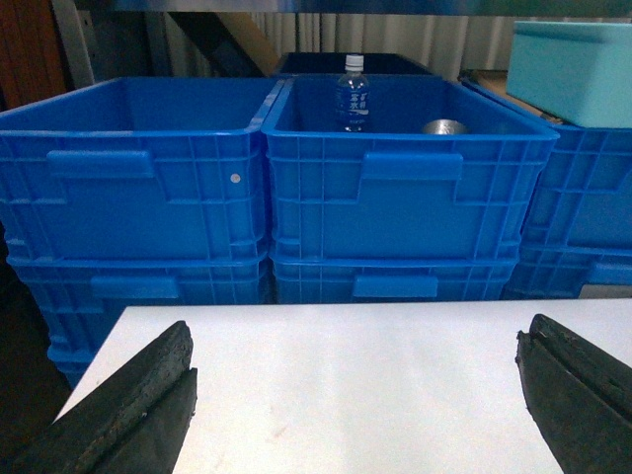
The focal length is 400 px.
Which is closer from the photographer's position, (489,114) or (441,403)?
(441,403)

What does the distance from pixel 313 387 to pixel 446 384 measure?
134 millimetres

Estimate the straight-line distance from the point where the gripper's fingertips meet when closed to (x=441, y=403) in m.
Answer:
0.32

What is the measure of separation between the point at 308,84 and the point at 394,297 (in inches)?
18.33

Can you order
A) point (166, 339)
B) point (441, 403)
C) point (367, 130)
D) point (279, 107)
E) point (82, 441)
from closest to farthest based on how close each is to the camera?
1. point (82, 441)
2. point (166, 339)
3. point (441, 403)
4. point (279, 107)
5. point (367, 130)

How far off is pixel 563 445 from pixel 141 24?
3.860ft

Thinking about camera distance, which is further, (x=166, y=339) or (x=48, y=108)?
(x=48, y=108)

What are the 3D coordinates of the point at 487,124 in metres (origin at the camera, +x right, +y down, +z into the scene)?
(0.237, -0.179, 0.581)

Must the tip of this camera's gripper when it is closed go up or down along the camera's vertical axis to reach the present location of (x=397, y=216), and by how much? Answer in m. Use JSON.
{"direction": "up", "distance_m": 0.058}

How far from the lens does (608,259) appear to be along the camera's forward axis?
20.92 inches

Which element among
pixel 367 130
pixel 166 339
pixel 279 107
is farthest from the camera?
pixel 367 130

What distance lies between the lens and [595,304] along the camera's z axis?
1.653 ft

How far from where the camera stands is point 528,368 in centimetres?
9.9

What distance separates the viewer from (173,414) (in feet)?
0.30

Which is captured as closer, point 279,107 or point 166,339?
point 166,339

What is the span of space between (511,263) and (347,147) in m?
0.26

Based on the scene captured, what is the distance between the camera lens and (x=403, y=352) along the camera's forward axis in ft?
1.43

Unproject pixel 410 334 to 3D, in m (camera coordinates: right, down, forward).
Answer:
(0.097, 0.101, 0.458)

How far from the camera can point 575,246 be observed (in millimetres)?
531

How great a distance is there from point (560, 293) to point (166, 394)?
0.61 metres

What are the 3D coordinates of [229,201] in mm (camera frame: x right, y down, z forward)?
(-106, -50, 442)

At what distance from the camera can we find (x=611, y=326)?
0.47 metres

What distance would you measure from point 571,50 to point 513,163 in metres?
0.16

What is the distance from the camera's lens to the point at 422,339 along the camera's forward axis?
45.2cm

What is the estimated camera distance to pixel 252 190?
0.45 metres

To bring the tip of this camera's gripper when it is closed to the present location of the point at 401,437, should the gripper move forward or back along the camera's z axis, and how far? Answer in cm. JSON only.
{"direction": "forward", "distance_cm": 24.7}

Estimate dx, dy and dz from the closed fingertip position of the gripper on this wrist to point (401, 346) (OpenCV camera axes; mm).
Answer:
(76, 88, 343)
